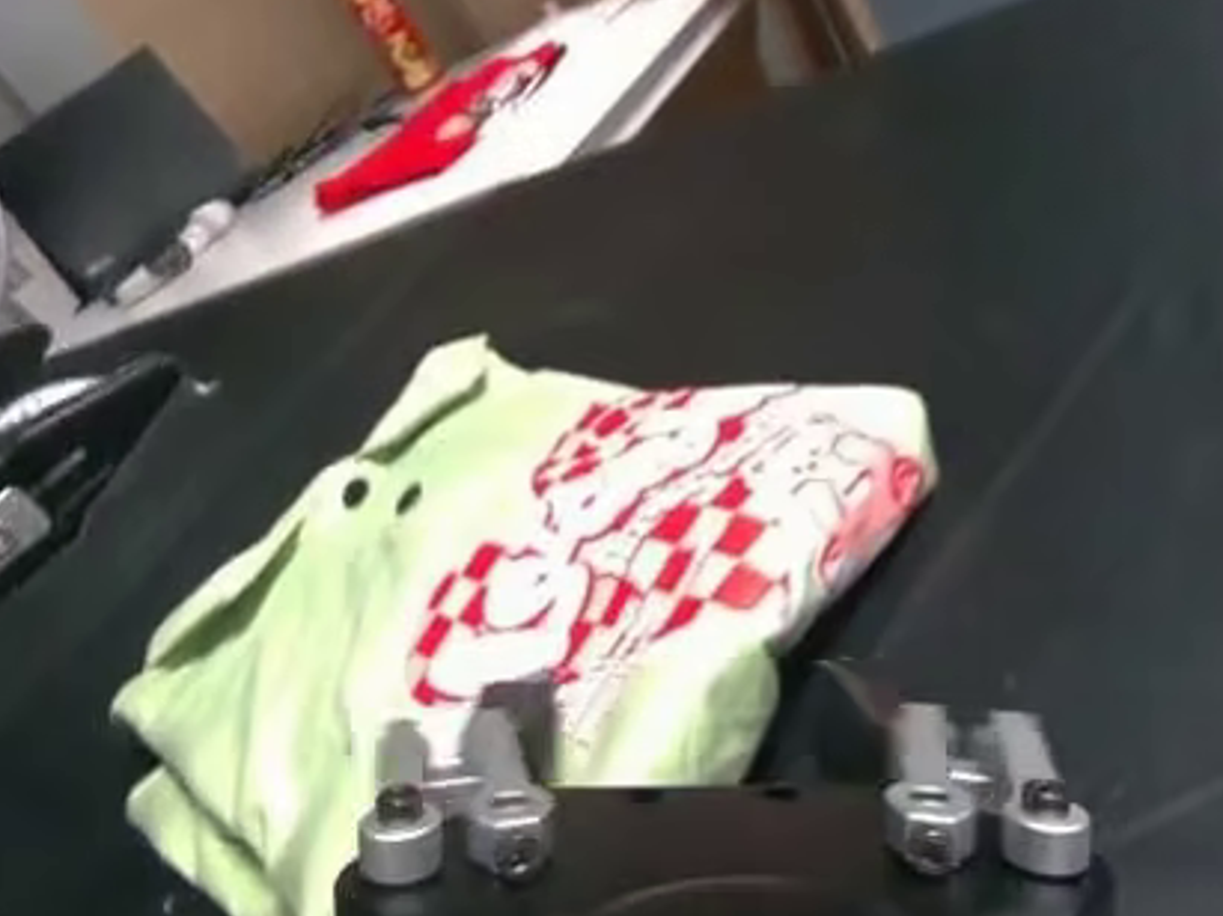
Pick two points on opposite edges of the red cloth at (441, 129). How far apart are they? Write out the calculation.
True size: about 28.9 cm
Opposite edges: (338, 209), (555, 42)
Size in the image = sqrt((555 - 338)^2 + (209 - 42)^2) = 274 px
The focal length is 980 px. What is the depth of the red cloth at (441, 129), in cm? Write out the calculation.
Depth = focal length * true size / size in the image = 980 * 28.9 / 274 = 103.4 cm
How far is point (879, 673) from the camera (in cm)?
24.3
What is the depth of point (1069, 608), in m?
0.228
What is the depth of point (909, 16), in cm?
304.1
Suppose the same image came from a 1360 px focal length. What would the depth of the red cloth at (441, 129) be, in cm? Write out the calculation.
Depth = focal length * true size / size in the image = 1360 * 28.9 / 274 = 143.4 cm
